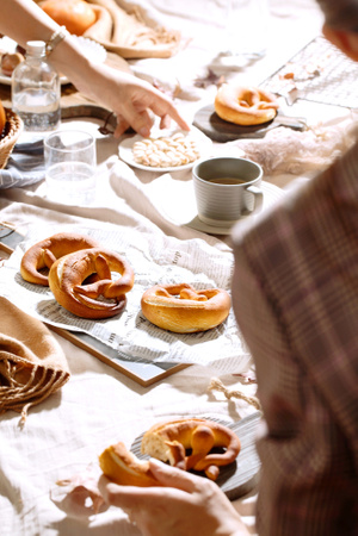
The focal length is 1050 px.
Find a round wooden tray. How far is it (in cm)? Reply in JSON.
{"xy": [241, 466], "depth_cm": 109.9}
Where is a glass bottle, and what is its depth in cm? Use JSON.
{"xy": [36, 89], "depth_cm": 168.9}
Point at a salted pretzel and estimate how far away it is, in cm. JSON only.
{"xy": [173, 452], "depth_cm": 108.2}
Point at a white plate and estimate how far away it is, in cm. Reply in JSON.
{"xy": [159, 134], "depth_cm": 170.0}
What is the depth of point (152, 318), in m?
1.269
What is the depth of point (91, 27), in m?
2.059
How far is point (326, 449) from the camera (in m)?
0.859
